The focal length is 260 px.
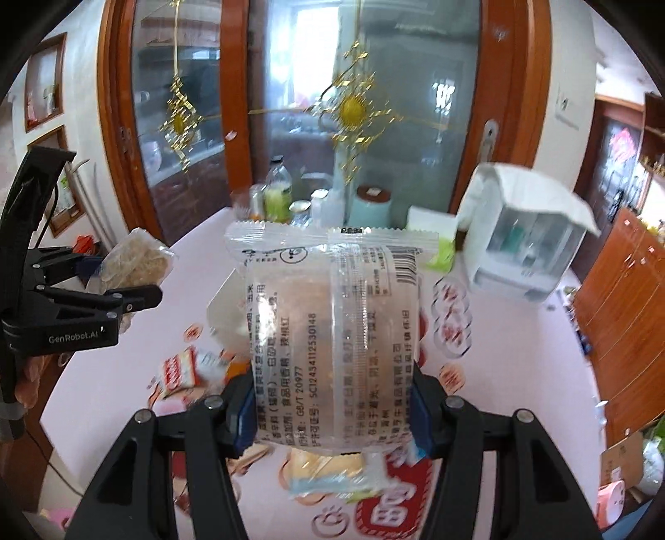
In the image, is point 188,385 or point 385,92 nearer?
point 188,385

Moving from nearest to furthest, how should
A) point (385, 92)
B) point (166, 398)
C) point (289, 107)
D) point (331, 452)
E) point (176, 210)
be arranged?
point (331, 452) < point (166, 398) < point (385, 92) < point (289, 107) < point (176, 210)

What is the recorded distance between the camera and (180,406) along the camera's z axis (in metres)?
0.313

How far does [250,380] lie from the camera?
0.091 metres

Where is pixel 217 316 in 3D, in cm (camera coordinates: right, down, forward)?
(-18.8, 5.0, 38.0)

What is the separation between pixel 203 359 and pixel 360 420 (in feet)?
1.164

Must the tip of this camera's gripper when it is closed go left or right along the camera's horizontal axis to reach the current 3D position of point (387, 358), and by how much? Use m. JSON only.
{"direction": "right", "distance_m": 0.019}

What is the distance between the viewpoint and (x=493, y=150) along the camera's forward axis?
0.473 metres

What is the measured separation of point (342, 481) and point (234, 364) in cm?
23.3

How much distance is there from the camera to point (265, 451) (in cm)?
28.1

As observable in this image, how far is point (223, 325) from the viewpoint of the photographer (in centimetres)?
39.7

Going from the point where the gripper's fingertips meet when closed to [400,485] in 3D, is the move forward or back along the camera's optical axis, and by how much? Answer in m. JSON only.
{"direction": "forward", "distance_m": 0.124}

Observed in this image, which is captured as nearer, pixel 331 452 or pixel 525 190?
pixel 331 452

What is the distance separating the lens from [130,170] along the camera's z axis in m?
0.828

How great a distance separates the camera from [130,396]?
30.3 centimetres

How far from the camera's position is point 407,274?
97 millimetres

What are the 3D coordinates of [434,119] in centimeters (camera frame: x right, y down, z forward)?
(24.8, -40.8, 48.7)

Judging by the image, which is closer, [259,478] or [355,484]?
[355,484]

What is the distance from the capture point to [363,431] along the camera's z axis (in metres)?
0.091

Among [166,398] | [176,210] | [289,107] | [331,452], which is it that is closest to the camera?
[331,452]

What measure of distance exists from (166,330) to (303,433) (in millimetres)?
454

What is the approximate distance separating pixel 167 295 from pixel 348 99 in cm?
63.5

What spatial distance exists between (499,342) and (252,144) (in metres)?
0.826

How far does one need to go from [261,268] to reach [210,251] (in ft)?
1.953

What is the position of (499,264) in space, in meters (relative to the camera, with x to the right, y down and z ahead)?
(0.349, -0.044, 0.452)

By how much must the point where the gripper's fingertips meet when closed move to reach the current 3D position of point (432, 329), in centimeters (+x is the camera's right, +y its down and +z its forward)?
(18.7, 4.7, 32.5)

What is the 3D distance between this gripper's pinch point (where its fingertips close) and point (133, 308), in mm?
142
